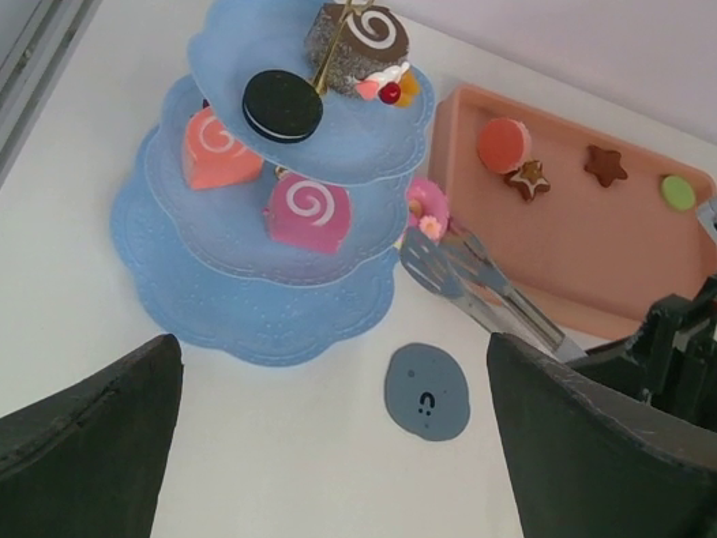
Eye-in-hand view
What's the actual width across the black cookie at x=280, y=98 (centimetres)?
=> 4.4
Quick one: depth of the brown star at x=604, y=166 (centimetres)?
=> 66.4
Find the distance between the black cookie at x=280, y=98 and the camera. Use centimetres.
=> 33.5
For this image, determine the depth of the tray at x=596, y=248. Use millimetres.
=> 628
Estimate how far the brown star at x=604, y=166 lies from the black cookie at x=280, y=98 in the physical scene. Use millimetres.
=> 470
